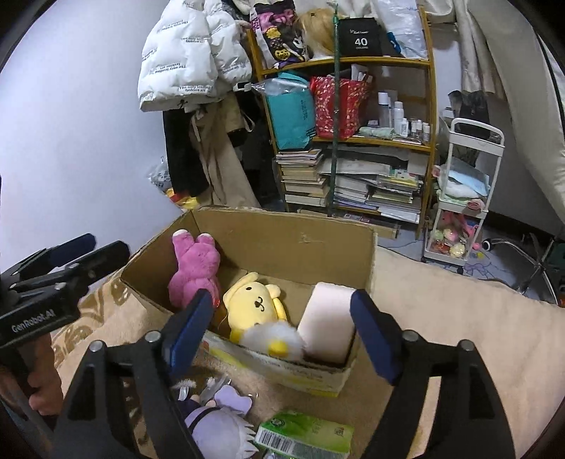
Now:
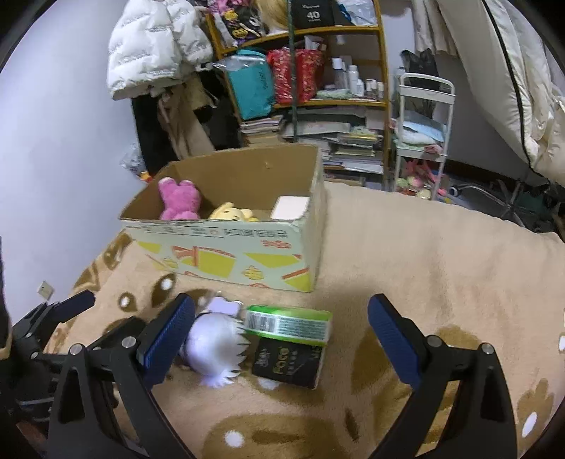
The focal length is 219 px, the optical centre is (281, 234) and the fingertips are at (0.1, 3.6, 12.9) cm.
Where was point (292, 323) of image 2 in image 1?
[309, 449]
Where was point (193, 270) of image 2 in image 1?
[203, 349]
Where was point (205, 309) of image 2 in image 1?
[213, 398]
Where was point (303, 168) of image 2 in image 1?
[352, 253]
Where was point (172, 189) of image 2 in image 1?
[187, 247]
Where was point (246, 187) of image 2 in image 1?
[276, 256]
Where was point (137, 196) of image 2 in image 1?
[145, 248]
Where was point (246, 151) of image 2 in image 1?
[279, 217]
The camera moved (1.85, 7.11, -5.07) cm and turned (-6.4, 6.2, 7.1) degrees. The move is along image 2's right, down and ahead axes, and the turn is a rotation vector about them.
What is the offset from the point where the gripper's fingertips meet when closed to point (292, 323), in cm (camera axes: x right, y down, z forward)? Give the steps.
Same point in image 1: (309, 449)
Lens distortion: too large to triangulate
Depth by eye ≈ 17.1 cm
Right of the camera ≈ 0.9 cm
Down from the camera ≈ 7.4 cm
From the fingertips = (right, down, depth) - fingertips = (0.9, 7.4, 17.1) - (0.1, 3.6, 12.9) = (0.8, 3.8, 4.2) cm
Between the fingers? no
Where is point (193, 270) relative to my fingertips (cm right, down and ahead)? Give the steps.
Same point in image 1: (203, 349)
Lens distortion: too large to triangulate
Depth by eye ≈ 26.7 cm
Right of the camera ≈ -11.5 cm
Down from the camera ≈ 4.8 cm
From the fingertips = (right, down, depth) - fingertips = (-11.5, 4.8, 26.7) - (0.1, 3.6, 12.9) = (-11.6, 1.2, 13.8) cm
Between the fingers? no
